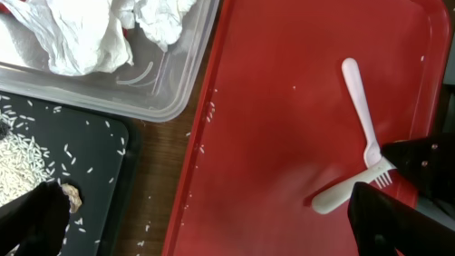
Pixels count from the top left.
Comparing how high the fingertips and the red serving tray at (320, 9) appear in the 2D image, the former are lower.
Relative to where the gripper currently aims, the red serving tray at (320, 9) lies 13 cm to the right and 1 cm up.
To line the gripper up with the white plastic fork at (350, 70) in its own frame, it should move 16 cm to the right and 5 cm down.
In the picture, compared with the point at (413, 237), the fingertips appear higher.
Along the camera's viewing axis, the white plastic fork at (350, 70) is 34 cm out.
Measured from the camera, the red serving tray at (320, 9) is 33 cm away.
